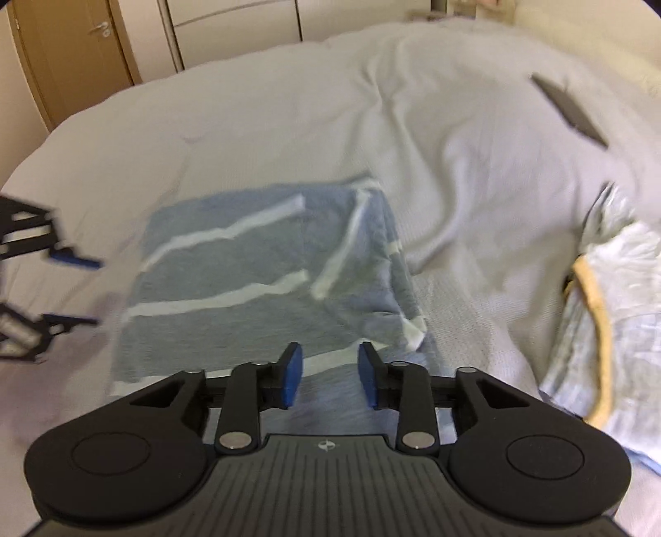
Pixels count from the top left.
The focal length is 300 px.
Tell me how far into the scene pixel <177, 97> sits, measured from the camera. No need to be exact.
~20 inches.

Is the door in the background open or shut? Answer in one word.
Shut

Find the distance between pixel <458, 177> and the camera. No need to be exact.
~11 inches.

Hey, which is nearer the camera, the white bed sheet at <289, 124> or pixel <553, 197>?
Pixel <553, 197>.

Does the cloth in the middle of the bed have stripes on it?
Yes, it has white stripes.

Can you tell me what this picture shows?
A black gripper with blue-tipped fingers is held over a bed with a pale sheet, where a grey-blue cloth with white stripes lies in front of it and another pale garment with a yellow-orange band sits to the right.

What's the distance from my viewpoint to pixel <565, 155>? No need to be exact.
~9 inches.

